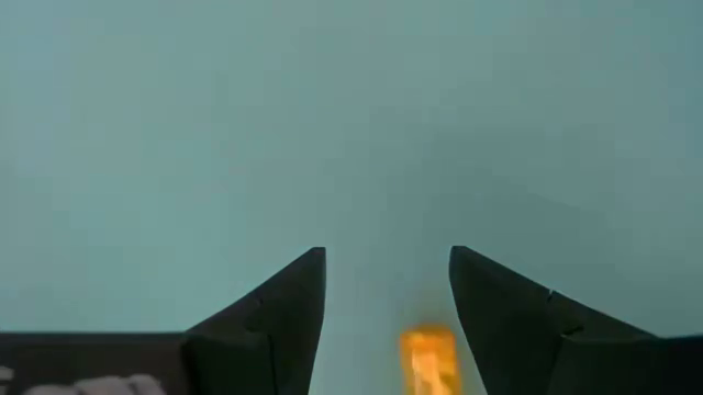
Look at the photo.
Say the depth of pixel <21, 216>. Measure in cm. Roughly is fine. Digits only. 24
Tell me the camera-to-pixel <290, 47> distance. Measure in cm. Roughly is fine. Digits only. 16
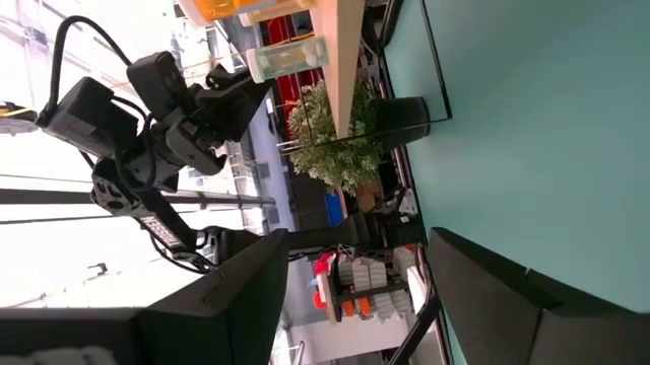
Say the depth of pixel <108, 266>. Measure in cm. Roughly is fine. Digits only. 276
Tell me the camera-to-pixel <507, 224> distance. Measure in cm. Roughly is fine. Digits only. 33
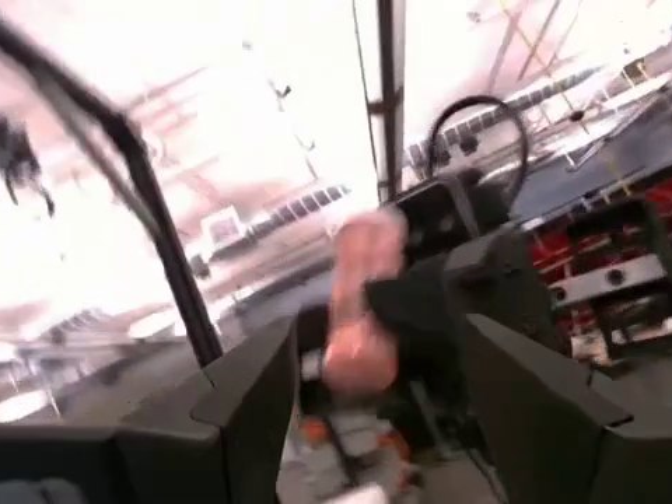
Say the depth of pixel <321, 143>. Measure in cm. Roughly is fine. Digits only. 374
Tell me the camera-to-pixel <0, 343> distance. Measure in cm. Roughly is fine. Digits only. 378
